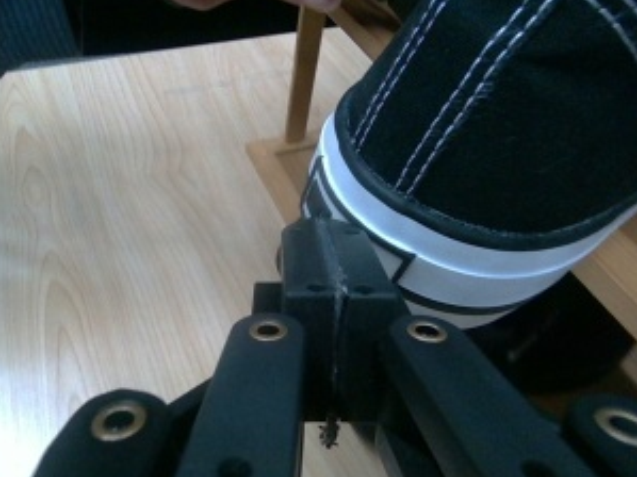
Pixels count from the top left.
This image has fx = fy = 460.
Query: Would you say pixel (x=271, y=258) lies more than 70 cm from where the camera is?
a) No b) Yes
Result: a)
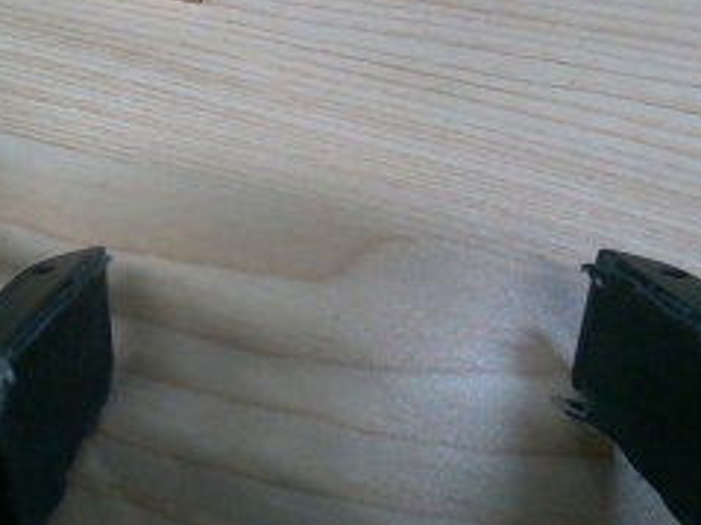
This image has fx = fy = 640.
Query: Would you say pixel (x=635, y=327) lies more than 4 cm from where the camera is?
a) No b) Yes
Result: b)
